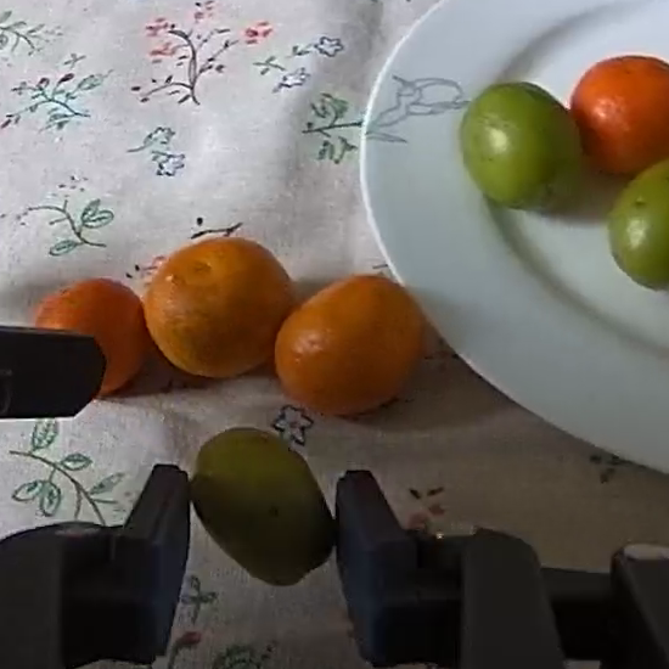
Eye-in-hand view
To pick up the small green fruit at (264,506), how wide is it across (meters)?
about 0.027 meters

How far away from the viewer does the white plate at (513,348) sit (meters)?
about 0.189 meters

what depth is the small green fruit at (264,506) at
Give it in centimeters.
about 13.7 centimeters

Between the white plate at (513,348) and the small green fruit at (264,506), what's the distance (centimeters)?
about 7.8 centimeters

